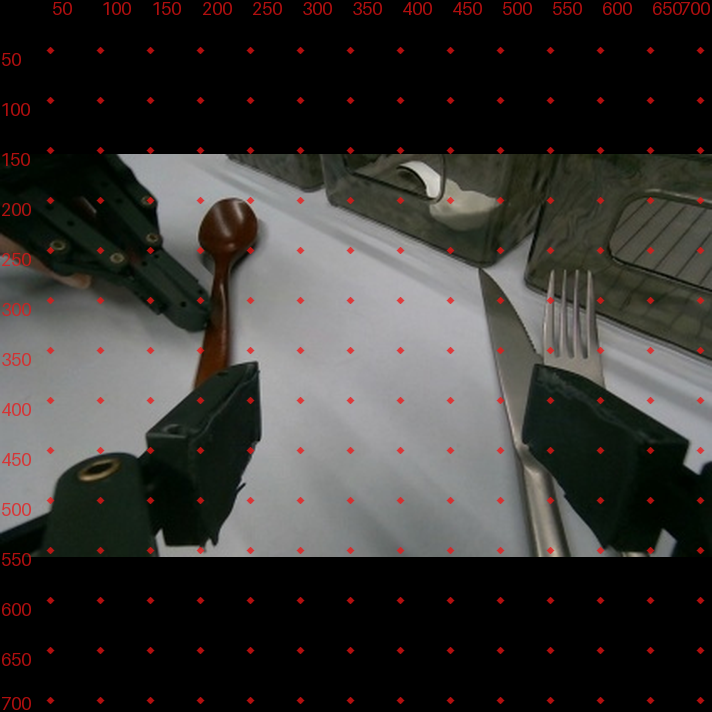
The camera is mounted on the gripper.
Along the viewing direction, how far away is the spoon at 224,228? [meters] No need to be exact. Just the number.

0.25

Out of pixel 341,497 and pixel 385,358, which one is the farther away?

pixel 385,358

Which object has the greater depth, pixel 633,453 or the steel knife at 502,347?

steel knife at 502,347

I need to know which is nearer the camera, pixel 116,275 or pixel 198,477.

pixel 198,477

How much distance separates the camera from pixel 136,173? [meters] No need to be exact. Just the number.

0.39

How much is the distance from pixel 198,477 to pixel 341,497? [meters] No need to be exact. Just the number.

0.08

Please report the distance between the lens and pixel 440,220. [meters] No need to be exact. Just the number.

0.21

